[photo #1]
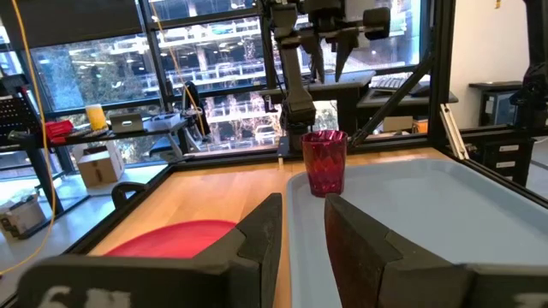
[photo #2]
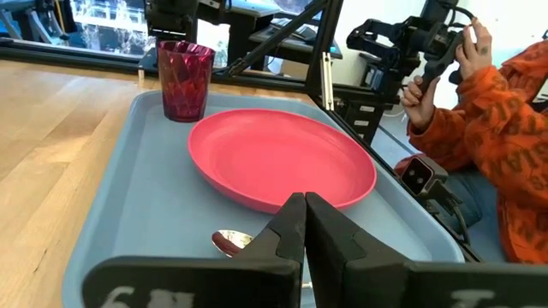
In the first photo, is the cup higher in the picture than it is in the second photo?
no
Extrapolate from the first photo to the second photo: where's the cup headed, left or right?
left
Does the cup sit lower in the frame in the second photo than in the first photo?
no
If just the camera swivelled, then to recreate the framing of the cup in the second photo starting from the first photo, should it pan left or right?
right
